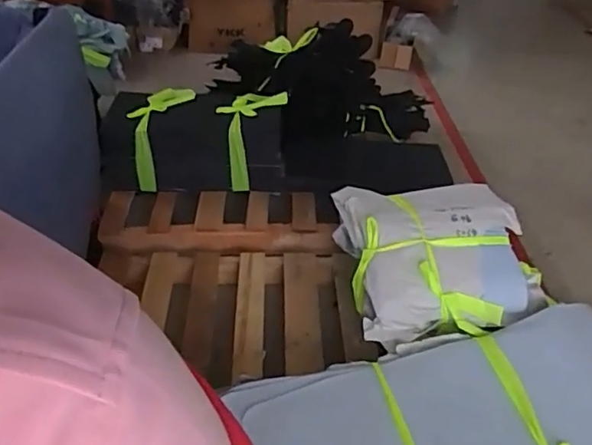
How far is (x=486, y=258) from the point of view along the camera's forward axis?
1.342m

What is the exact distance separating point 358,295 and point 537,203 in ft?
3.631

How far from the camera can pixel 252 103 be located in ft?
6.075

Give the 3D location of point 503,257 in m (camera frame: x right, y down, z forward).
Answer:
(0.500, 0.084, 1.353)

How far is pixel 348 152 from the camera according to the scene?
2223 millimetres

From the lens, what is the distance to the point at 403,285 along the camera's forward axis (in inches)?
50.21

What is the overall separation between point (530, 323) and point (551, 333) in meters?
0.049

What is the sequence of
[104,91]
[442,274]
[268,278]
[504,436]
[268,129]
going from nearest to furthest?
[504,436] → [442,274] → [268,278] → [268,129] → [104,91]

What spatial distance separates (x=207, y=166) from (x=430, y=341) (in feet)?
3.119

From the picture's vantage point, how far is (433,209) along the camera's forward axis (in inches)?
55.50

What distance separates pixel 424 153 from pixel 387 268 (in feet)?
2.920

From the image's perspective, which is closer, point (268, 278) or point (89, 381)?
point (89, 381)

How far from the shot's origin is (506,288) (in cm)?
132.2

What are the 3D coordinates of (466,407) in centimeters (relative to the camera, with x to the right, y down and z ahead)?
(33.3, 36.3, 109.9)

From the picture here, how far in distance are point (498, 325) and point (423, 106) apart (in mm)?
1262

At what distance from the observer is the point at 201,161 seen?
1.838 m

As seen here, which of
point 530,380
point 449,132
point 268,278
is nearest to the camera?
point 530,380

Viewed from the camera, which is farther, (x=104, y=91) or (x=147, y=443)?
(x=104, y=91)

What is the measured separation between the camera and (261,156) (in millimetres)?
1855

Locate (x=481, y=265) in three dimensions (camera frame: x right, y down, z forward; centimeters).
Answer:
(44.1, 10.3, 133.3)

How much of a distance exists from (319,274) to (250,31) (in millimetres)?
1635

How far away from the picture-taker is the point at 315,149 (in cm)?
227.6

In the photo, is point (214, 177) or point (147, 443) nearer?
point (147, 443)
